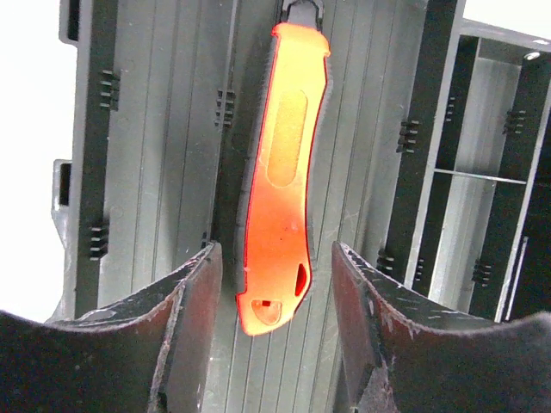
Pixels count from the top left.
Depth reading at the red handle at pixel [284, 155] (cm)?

Somewhere near 15.1 centimetres.

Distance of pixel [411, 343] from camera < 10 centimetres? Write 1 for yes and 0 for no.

1

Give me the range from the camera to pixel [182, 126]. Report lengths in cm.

Depth: 16.0 centimetres.

